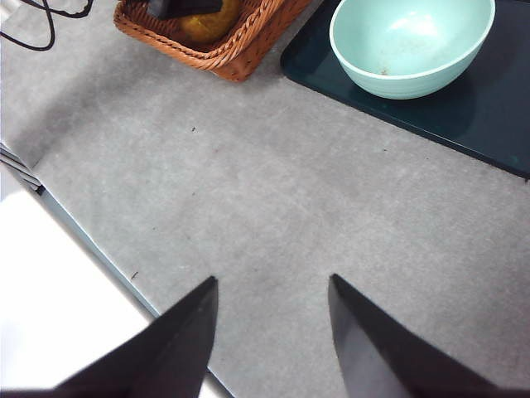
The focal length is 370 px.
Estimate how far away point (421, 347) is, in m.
0.079
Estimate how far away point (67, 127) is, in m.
0.464
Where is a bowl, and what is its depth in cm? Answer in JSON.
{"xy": [411, 41], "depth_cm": 34.5}
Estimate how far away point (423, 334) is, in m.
0.253
